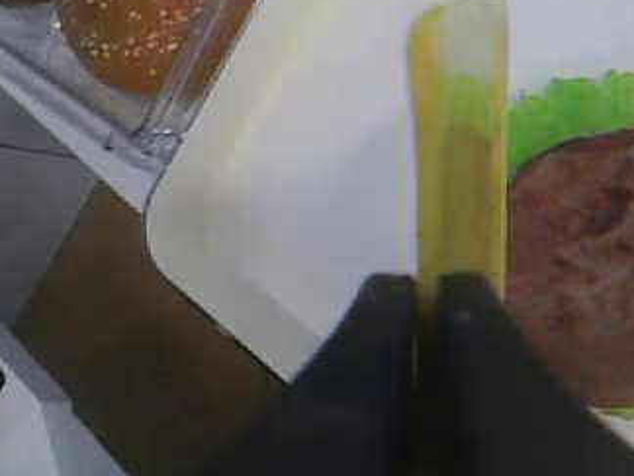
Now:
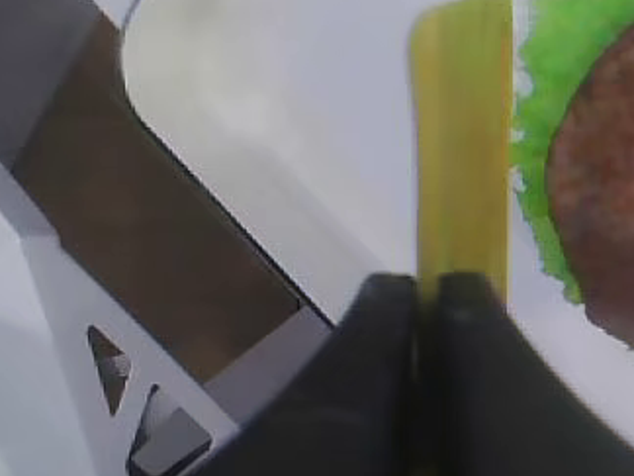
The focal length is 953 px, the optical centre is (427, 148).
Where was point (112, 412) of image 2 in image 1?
out of view
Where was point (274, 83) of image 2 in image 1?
[266, 238]
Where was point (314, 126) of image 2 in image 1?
[300, 268]
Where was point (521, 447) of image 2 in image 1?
on the gripper
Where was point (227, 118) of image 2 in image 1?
[230, 270]
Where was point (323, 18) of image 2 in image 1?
[303, 184]
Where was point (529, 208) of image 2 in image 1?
hidden
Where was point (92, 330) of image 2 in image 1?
out of view
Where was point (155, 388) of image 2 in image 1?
out of view
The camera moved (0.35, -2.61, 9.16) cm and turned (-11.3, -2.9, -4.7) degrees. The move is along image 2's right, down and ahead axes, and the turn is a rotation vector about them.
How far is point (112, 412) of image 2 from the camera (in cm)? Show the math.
Same point in image 1: out of view, so can't triangulate
Depth by eye ≈ 53.0 cm
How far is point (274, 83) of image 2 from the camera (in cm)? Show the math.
Same point in image 1: (266, 238)
Lens distortion: small
Corrected for the turn = (266, 238) rotated by (11.3, 2.9, 4.7) degrees = (316, 38)
Disparity in y = 38 − 83 = -45 px
Pixels from centre = 38 − 148 = -110 px
Depth = (focal length × move down − pixels from centre × move ahead) ÷ disparity = (953 × (-2.61) − (-110) × 9.16) ÷ (-45) = (-2487.33 − (-1007.6)) ÷ (-45) = -1479.73 ÷ (-45) = 32.9 cm
